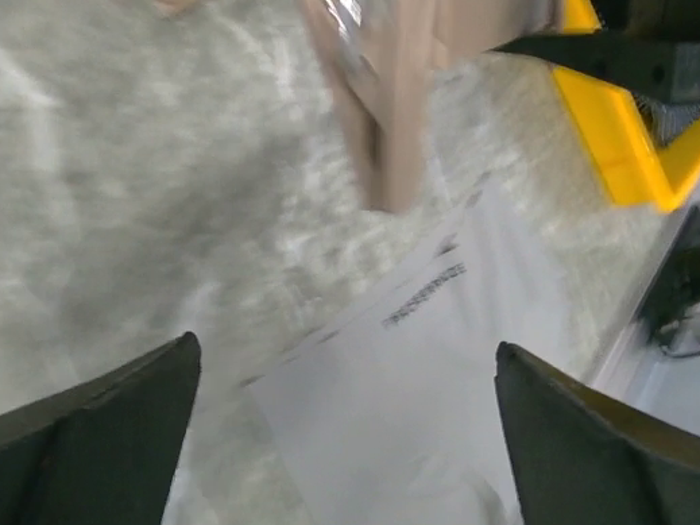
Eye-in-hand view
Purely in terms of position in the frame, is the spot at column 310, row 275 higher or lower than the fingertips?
The spot at column 310, row 275 is higher in the frame.
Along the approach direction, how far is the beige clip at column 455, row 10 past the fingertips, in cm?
Still 7.9 cm.
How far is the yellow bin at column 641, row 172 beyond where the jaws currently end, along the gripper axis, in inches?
About 12.5 in along the axis.
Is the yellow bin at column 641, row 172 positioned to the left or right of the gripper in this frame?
Hmm, right.
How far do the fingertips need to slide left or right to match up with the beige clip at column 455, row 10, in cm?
Just about 3.0 cm right.
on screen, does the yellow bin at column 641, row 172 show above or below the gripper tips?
In the camera image, the yellow bin at column 641, row 172 is above the gripper tips.
